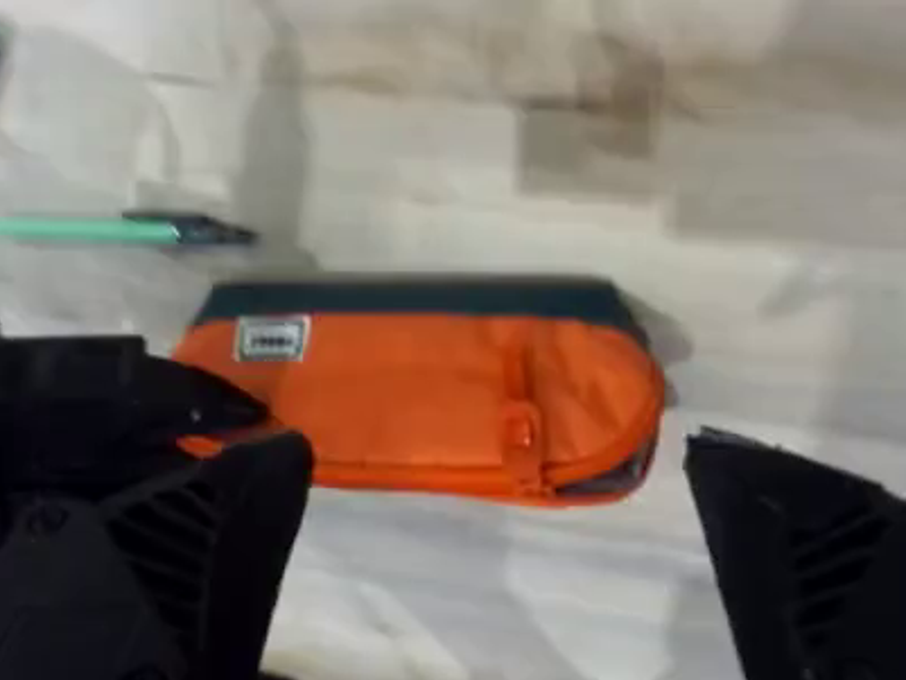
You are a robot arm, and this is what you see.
Question: How much distance separates the camera from the small white label @ (269, 335), in centimeters?
Answer: 37.5

Question: Length of the straight line joining the bag @ (471, 387) and the small white label @ (269, 335), in centimeters?
Answer: 10.2

Question: How long is the bag @ (471, 387), as best you can tell, in centimeters?
Answer: 18.0

Question: What's the depth of the bag @ (471, 387) in this frame, in centimeters?
Answer: 33.9

